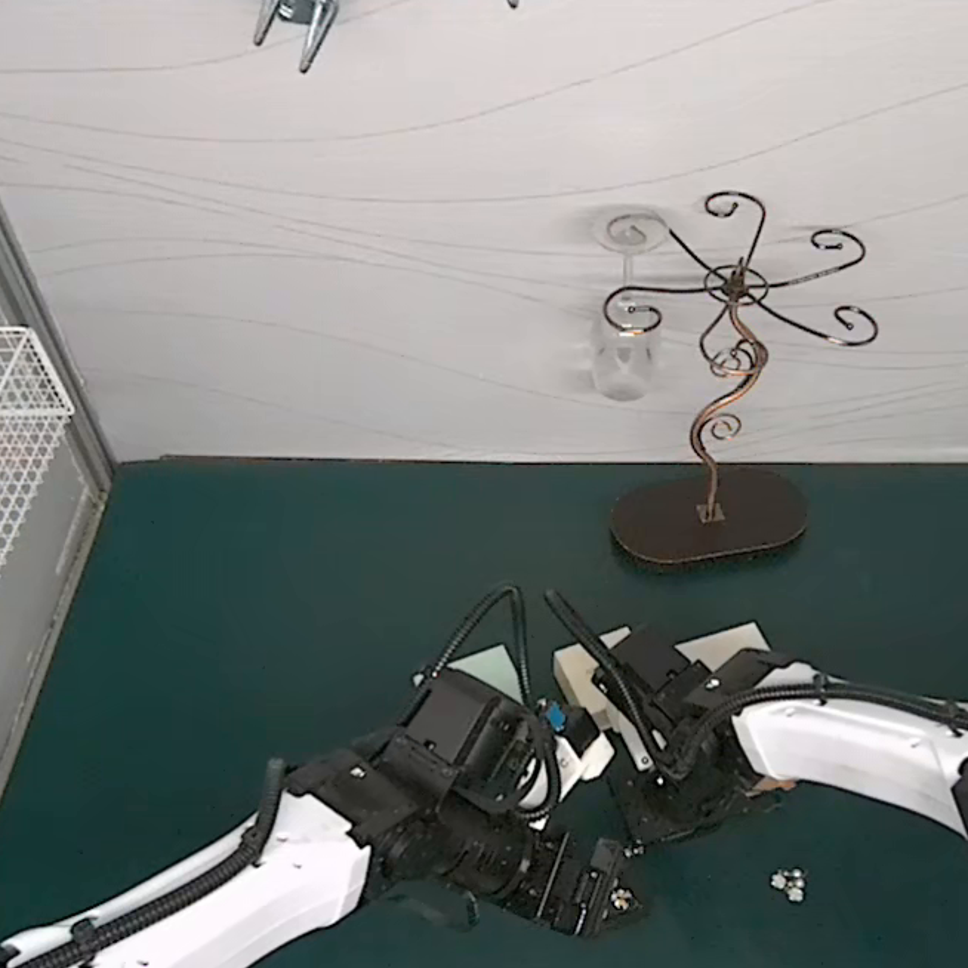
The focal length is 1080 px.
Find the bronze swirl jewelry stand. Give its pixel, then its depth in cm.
(740, 326), 98.8 cm
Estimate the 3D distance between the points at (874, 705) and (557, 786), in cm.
22.3
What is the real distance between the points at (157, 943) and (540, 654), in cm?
58.2
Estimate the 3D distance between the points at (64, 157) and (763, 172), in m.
0.64
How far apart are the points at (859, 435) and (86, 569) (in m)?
0.85
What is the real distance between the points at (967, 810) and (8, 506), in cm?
64.1
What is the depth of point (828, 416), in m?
1.22
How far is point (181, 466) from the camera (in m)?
1.25
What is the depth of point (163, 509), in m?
1.21
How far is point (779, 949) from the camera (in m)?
0.91
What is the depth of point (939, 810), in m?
0.57
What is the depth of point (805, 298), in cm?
93.3
